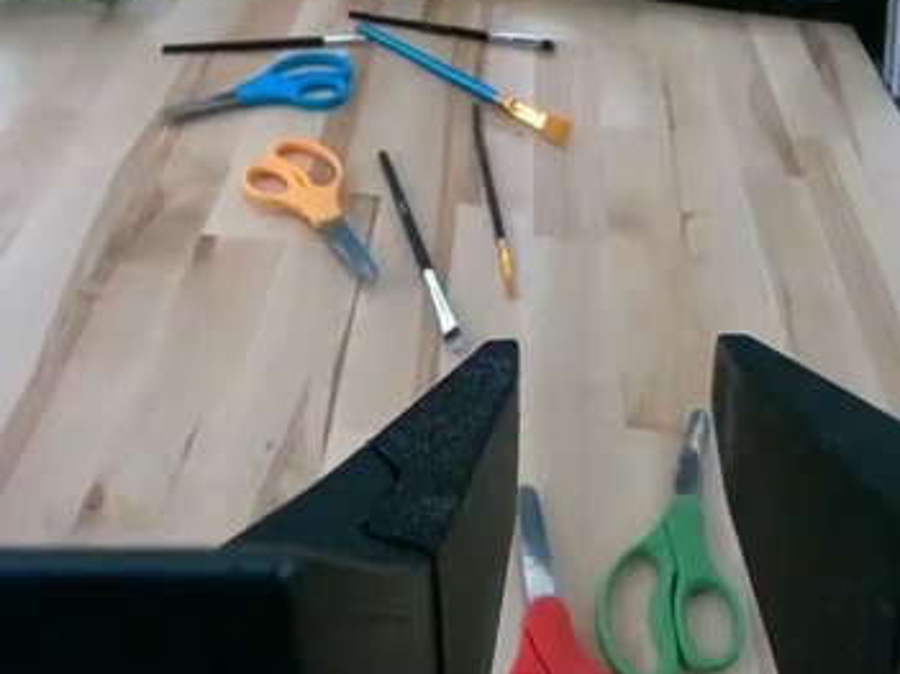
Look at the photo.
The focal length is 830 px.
Between the thin black brush handle at (388, 167) and the silver ferrule at (434, 285), the end effector is closest to the silver ferrule.
